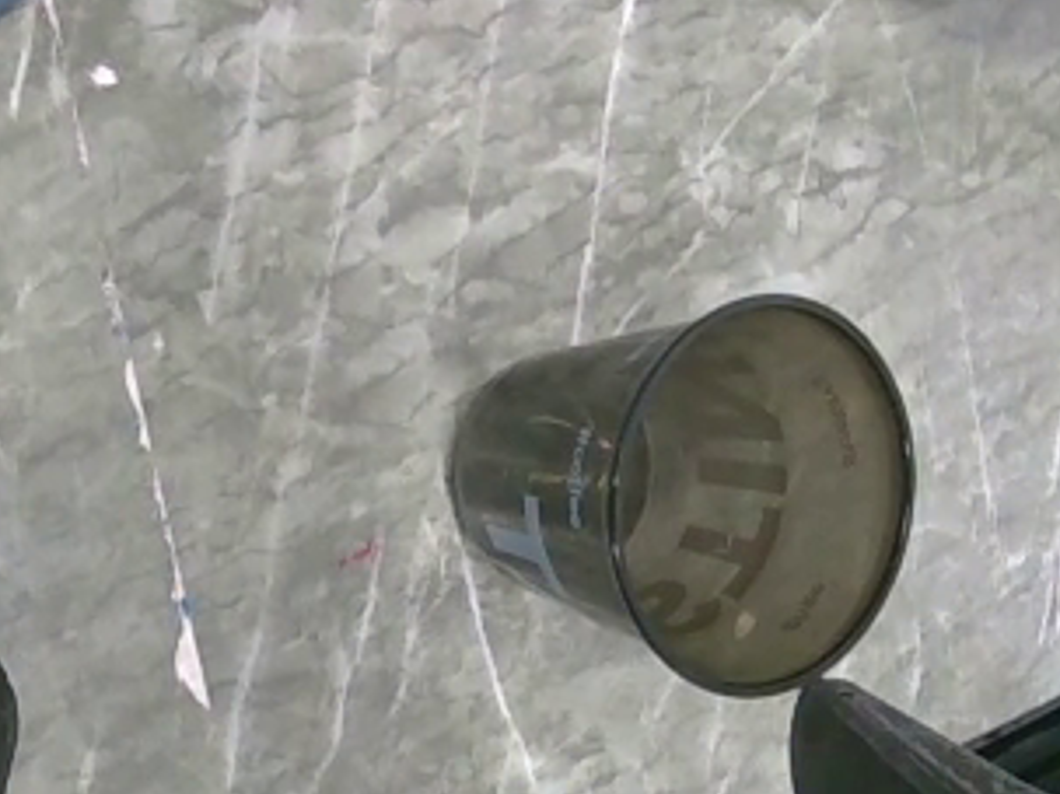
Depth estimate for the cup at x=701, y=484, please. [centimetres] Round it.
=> roughly 37 centimetres
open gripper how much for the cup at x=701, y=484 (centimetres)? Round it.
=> roughly 10 centimetres
